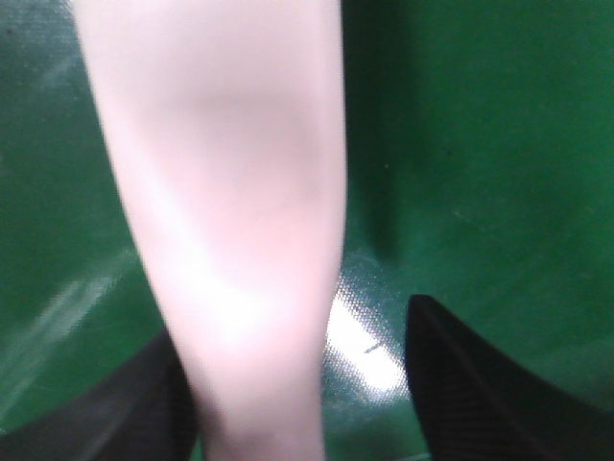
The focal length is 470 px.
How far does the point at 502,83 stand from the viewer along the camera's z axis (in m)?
0.134

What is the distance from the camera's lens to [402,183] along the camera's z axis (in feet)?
0.470

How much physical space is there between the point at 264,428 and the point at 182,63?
71 mm

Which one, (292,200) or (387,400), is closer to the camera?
(292,200)

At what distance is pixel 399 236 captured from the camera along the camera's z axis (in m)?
0.150

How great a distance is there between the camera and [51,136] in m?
0.133

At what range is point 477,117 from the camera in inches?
5.39

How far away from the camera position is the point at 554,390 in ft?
0.249

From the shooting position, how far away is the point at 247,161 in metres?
0.078

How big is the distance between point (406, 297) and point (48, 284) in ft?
0.375

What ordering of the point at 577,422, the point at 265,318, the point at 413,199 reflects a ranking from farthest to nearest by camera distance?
the point at 413,199, the point at 265,318, the point at 577,422

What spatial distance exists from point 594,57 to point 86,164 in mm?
145

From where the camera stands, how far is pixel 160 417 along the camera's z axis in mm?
83

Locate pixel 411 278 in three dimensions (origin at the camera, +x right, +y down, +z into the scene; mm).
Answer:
(34, 21, 156)

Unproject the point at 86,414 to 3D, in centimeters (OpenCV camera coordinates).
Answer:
(-3.2, 3.0, 7.0)

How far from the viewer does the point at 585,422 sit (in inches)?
2.58

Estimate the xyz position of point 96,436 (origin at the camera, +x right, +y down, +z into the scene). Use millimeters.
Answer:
(-28, 30, 64)

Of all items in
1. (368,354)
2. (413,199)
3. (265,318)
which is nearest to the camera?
(265,318)

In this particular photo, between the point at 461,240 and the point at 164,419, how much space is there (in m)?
0.104

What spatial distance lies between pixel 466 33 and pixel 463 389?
0.092 m

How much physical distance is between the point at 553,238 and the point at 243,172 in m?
0.117
